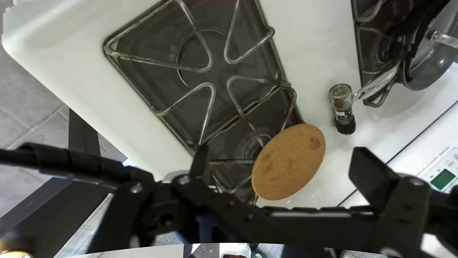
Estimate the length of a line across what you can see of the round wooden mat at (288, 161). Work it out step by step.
Actual size ≈ 17.8 cm
Edge pixels: (256, 194), (320, 130)
Size in pixels = √((320 − 256)² + (194 − 130)²) = 91 px
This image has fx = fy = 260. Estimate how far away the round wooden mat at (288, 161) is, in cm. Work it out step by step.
Distance = focal length × actual size ÷ size in pixels = 260 × 17.8 ÷ 91 = 50.9 cm
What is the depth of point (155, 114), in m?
0.407
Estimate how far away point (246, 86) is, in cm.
45.3
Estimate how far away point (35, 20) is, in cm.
30.0
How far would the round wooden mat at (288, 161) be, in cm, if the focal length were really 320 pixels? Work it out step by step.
Distance = focal length × actual size ÷ size in pixels = 320 × 17.8 ÷ 91 = 62.6 cm
